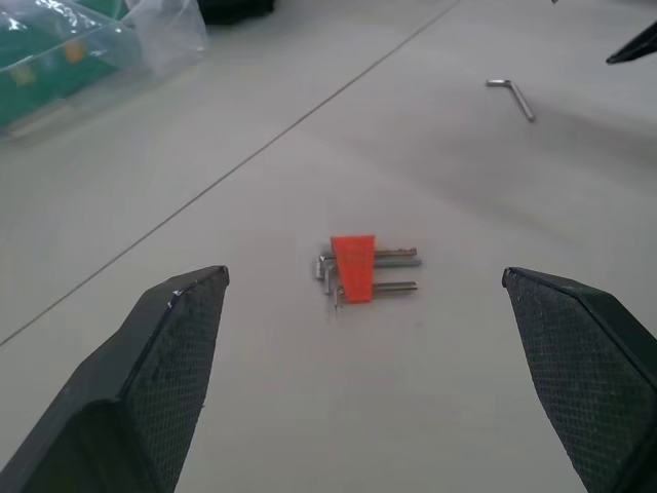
Distance of the thin loose hex key seen at column 522, row 101 from the lens, in mm?

385

Calculate the distance from the spot at column 595, row 388 to the hex key holder seen at column 354, row 266. In mm, please.

184

Is the hex key holder seen at column 354, row 266 more than 200 millimetres from where the picture was taken? (yes/no)

Yes.

The spot at column 189, row 376 and the spot at column 543, row 365: distance, in mm?

72

Measure the straight-line distance from the thin loose hex key seen at column 522, row 101 to the spot at column 618, row 439. In mm, please.

391

please estimate depth for the spot at column 543, row 365
In mm, please.

85

Find out if the spot at column 618, row 439 is farther than 84 millimetres from the camera
(yes/no)

No.

Who is nearer to the camera, the spot at column 540, row 354 or the spot at column 92, row 19?

spot at column 540, row 354

